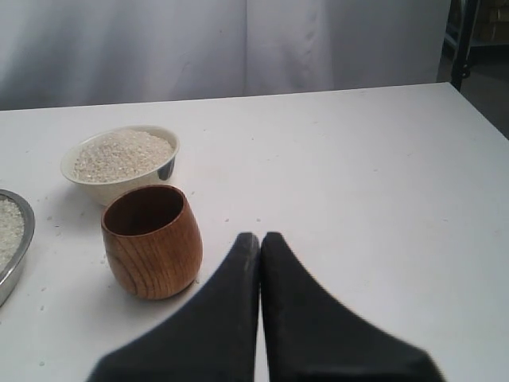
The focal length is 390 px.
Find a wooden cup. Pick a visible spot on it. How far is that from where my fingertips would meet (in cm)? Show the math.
Where the fingertips would meet: at (259, 284), depth ≈ 12.0 cm
Wooden cup: at (169, 244), depth ≈ 29.4 cm
Ahead = object depth - fingertip depth = 29.4 - 12.0 = 17.4 cm
Right of the fingertips ≈ -6.5 cm
Down from the fingertips ≈ 1.9 cm
Distance = sqrt(ahead^2 + right^2 + down^2) = sqrt(17.4^2 + (-6.5)^2 + 1.9^2) = 18.7 cm
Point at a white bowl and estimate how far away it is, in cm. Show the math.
Position in the image: (103, 192)
Opposite edges: (71, 180), (178, 141)
Size in pixels = sqrt((178 - 71)^2 + (180 - 141)^2) = 114 px
Real size ≈ 11.8 cm
Distance from the camera = focal length * real size / size in pixels = 390 * 11.8 / 114 = 40.4 cm
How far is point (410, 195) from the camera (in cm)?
42.0
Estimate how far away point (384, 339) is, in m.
0.062
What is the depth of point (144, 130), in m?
0.472
